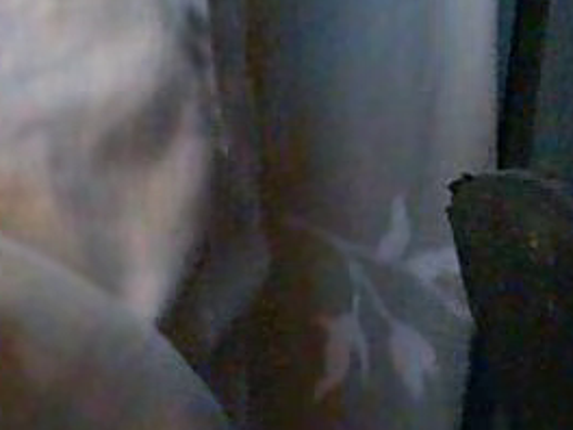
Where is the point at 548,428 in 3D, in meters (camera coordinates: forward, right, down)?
(0.089, 0.025, 0.021)

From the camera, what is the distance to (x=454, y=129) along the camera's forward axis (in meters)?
0.322

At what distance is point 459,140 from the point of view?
32.2 cm

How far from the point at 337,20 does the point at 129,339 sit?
0.678ft

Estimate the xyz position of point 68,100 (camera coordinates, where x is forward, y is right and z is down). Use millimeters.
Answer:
(155, -40, -21)

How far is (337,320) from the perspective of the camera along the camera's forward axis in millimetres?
293

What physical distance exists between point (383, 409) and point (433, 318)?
0.114 ft

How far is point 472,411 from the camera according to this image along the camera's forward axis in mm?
289

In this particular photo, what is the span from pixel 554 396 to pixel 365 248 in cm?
21.5

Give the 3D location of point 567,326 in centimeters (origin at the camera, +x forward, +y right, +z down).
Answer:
(8.5, 2.5, 1.0)

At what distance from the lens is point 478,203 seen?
102 millimetres

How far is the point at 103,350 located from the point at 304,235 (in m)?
0.165

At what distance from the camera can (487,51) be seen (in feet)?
1.095

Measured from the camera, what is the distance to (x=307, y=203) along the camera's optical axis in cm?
30.0

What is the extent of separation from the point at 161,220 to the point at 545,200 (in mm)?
79

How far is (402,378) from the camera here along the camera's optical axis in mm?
293

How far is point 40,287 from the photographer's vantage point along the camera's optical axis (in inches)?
5.33
